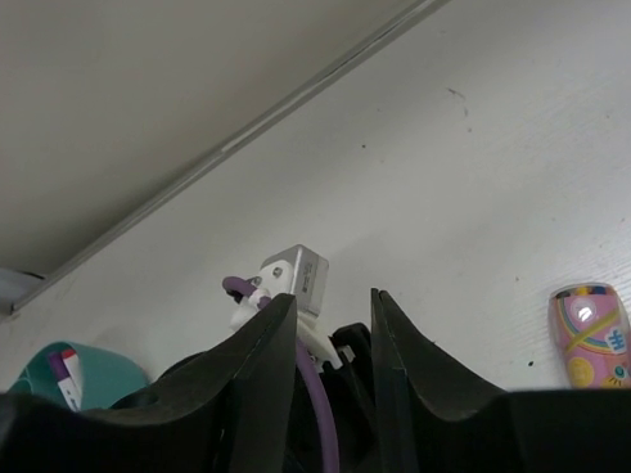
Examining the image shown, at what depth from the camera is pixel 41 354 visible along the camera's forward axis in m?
0.58

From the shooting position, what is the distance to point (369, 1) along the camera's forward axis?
1.876 ft

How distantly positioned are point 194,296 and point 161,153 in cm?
23.0

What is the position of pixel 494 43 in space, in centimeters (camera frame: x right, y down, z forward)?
(17.5, -18.9, 48.3)

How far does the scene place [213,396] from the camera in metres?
0.08

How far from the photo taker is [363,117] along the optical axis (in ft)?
1.81

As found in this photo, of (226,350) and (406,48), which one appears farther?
(406,48)

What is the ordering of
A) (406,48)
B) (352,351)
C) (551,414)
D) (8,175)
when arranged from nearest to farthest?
(551,414) < (352,351) < (406,48) < (8,175)

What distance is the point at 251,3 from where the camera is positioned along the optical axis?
1.775 feet

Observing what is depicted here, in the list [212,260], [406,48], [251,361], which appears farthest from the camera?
[212,260]

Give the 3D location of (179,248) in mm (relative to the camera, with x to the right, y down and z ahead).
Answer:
(-173, 16, 662)

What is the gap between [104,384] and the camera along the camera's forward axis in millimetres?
529

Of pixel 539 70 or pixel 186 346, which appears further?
pixel 186 346

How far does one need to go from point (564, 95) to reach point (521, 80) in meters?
0.05

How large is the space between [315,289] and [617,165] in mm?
254

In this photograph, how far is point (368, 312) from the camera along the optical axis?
0.46 m

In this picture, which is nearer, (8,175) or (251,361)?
(251,361)

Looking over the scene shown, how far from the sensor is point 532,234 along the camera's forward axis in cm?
39.0

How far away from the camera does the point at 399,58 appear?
553 mm

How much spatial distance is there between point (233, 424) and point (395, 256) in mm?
398

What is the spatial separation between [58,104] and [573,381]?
60.7 centimetres

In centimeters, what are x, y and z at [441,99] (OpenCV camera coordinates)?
(12.5, -13.6, 49.7)

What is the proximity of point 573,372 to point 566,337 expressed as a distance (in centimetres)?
2.2
